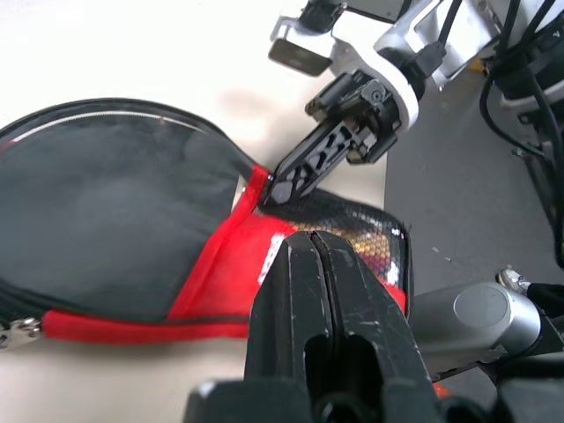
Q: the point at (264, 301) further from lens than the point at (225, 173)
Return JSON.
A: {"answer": false}
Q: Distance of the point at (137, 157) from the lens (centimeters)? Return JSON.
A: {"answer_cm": 22.7}
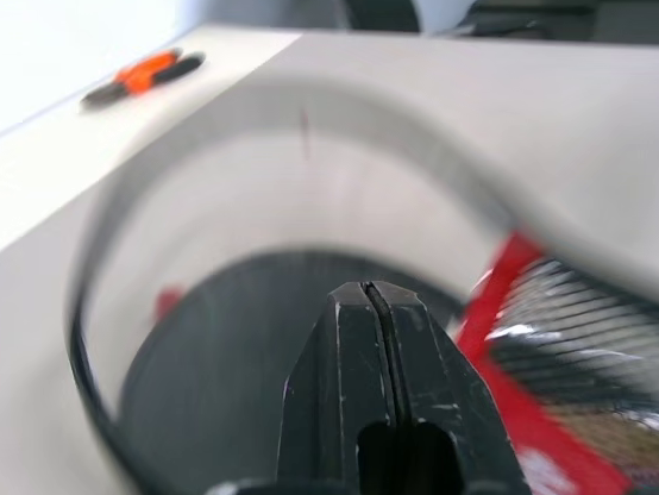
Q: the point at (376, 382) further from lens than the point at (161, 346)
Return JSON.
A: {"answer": false}
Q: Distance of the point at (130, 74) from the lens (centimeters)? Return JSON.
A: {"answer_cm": 62.8}
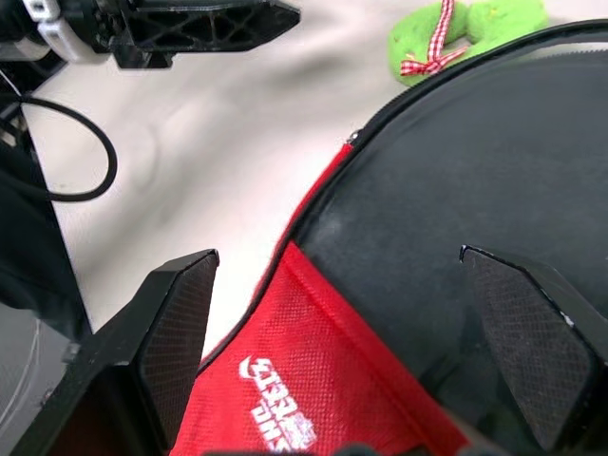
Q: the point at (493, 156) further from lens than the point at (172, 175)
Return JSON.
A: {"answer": false}
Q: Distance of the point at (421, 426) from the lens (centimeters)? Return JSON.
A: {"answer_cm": 12.6}
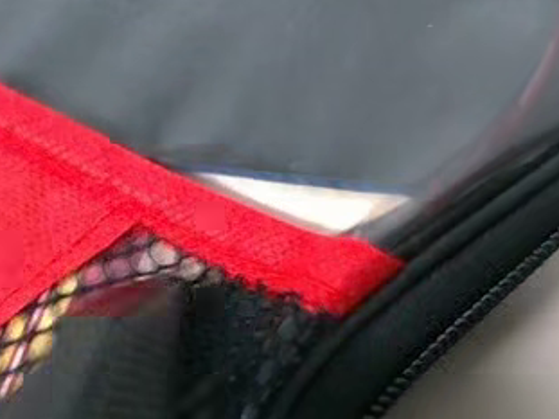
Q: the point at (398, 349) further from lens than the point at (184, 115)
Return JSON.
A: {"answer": false}
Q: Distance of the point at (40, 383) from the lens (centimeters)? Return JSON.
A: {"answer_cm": 7.0}
